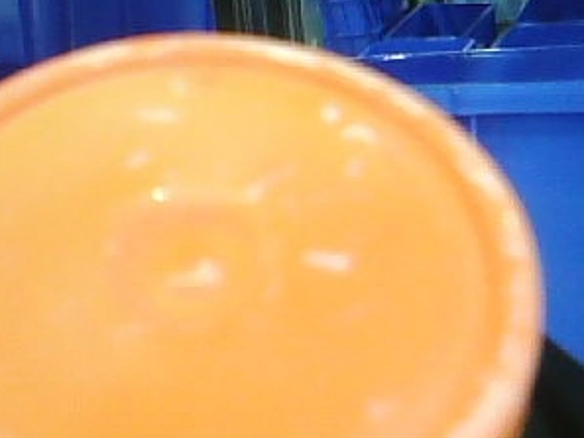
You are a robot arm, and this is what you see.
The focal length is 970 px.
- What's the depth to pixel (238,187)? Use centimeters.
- ~8.5 cm
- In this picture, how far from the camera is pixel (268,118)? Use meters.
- ~0.089 m
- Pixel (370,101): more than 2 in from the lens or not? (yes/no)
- yes
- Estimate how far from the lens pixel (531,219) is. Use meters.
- ~0.520 m
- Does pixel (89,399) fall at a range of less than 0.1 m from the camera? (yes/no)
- yes
